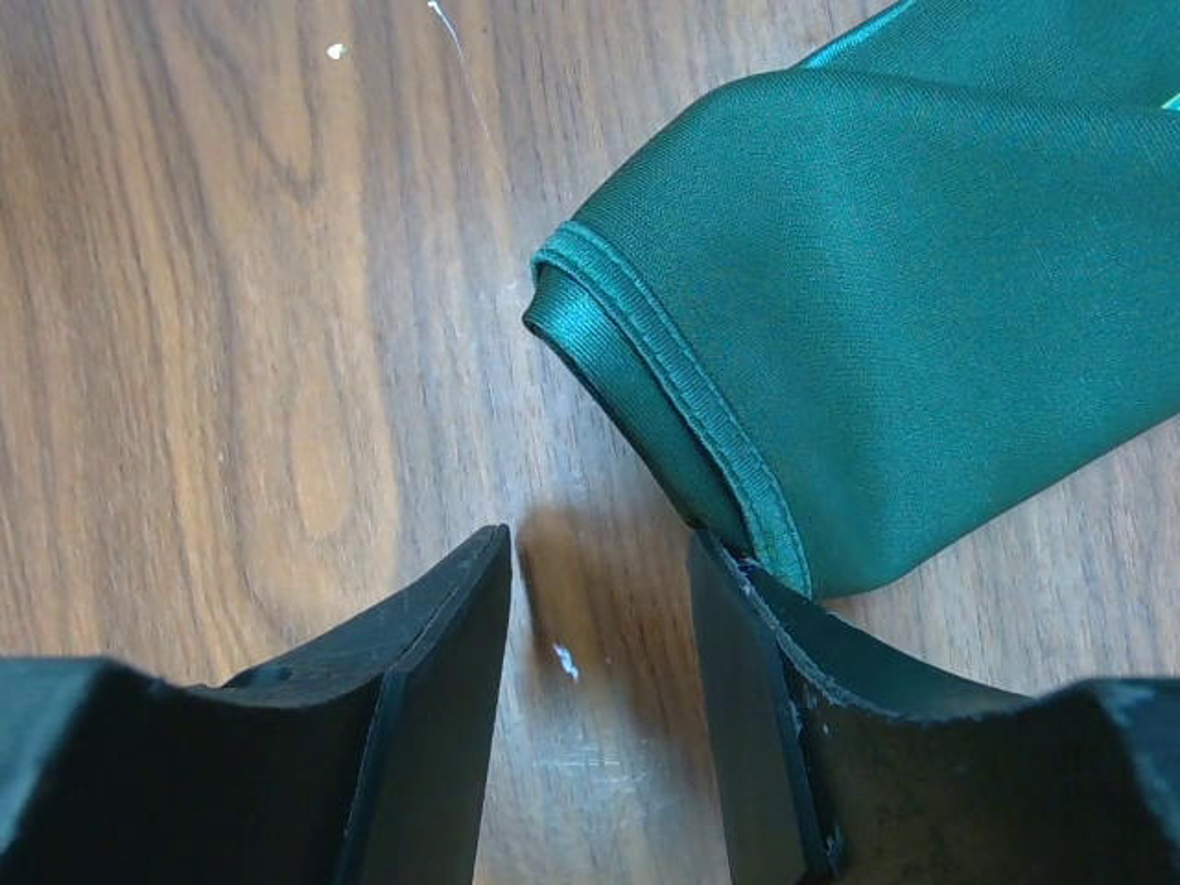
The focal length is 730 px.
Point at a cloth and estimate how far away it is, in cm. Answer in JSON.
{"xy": [871, 299], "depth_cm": 12.2}
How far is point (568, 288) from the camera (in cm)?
11.5
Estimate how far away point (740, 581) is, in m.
0.109
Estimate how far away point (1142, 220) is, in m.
0.123
